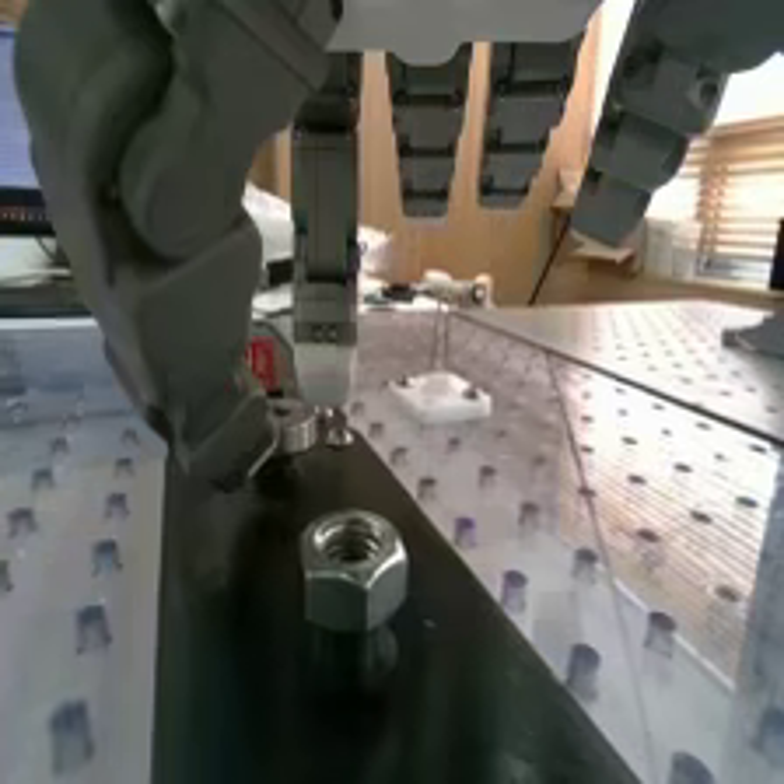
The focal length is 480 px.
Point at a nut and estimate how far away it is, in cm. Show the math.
Pixel: (372, 579)
Endpoints: (306, 572), (407, 572)
Apparent span = 407 - 306 = 101 px
Real span ≈ 1.8 cm
Depth = focal length * real span / apparent span = 480 * 1.8 / 101 = 8.6 cm
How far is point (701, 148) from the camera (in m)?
2.660
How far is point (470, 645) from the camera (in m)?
0.093
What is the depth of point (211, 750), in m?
0.072
